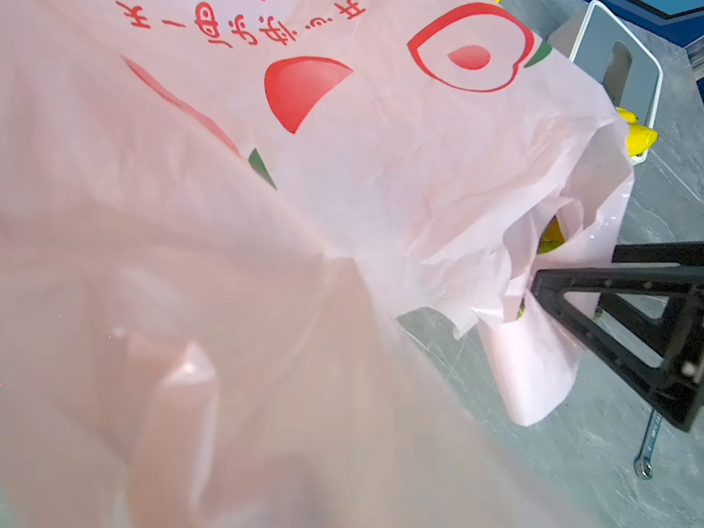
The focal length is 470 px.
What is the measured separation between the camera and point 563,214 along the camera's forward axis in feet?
0.827

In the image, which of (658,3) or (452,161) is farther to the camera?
(658,3)

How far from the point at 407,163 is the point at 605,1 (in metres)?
0.735

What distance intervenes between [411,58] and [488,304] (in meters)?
0.119

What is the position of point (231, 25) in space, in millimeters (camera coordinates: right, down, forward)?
(-55, -101, 197)

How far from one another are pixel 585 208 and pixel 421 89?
0.101 metres

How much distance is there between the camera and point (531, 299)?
253 mm

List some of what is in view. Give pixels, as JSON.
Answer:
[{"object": "pale-pink plastic bag", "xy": [142, 102]}]

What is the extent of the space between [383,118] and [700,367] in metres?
0.164

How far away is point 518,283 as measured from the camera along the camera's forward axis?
0.247 metres

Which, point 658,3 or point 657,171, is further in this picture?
point 658,3

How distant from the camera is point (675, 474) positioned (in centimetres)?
52.6

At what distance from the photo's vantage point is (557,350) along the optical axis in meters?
0.268

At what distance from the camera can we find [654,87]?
1.961ft

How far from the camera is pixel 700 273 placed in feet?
0.729

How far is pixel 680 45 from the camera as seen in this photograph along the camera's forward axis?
861 millimetres

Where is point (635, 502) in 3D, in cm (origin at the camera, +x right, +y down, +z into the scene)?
(25.3, 20.2, 48.5)

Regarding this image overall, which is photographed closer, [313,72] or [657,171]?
[313,72]
